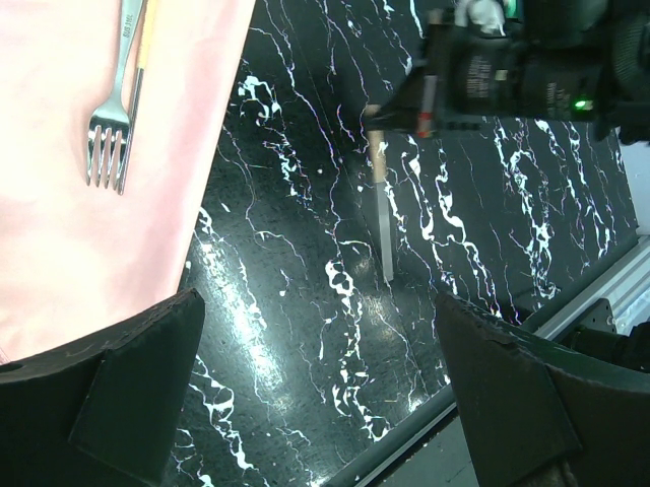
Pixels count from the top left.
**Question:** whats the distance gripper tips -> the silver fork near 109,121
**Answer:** I estimate 252 millimetres.

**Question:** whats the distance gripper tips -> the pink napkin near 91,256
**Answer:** I estimate 236 millimetres.

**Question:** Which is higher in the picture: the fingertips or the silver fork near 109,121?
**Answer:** In the picture, the silver fork near 109,121 appears higher than the fingertips.

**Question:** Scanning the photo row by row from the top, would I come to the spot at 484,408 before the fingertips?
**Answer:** No.

